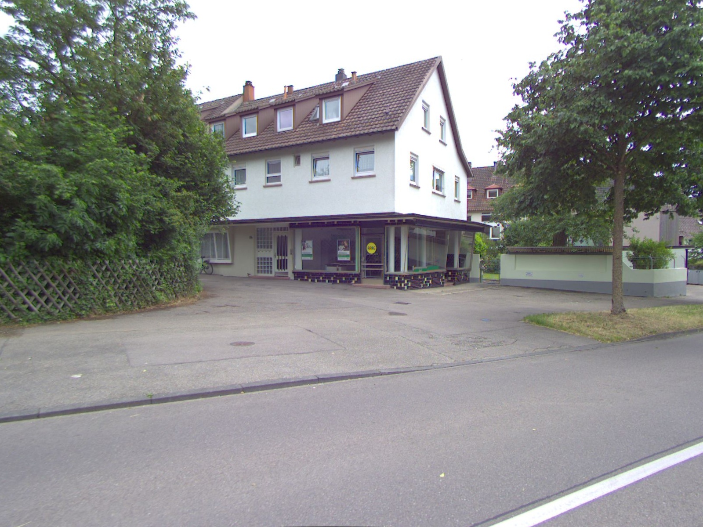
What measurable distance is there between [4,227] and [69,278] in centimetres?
153

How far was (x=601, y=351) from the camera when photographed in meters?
7.94

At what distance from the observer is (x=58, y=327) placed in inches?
290

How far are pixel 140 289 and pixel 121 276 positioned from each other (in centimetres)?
64

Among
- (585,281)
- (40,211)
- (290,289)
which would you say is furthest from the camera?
(585,281)

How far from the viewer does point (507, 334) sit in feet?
29.3

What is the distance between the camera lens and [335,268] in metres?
19.0

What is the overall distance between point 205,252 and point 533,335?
18.9 m

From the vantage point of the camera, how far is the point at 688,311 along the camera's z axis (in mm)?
12791

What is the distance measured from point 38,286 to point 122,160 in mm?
2930

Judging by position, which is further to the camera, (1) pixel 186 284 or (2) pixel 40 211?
(1) pixel 186 284

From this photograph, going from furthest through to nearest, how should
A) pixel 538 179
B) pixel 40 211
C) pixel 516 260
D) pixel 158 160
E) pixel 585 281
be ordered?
pixel 516 260
pixel 585 281
pixel 158 160
pixel 538 179
pixel 40 211

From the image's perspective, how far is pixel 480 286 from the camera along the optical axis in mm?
19313

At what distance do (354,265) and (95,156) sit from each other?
38.0ft

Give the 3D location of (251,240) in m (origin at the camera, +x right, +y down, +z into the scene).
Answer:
(-5.00, -1.10, 21.42)

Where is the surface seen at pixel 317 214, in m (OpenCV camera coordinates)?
(-1.44, -2.00, 18.23)

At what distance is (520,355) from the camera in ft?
24.7

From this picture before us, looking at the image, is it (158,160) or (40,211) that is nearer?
(40,211)

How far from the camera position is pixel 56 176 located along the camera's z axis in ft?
26.2

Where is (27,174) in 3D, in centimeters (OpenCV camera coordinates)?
(-583, -154, 753)

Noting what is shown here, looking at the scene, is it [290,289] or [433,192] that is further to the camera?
[433,192]

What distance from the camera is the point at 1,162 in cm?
833

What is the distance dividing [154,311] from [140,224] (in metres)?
2.61
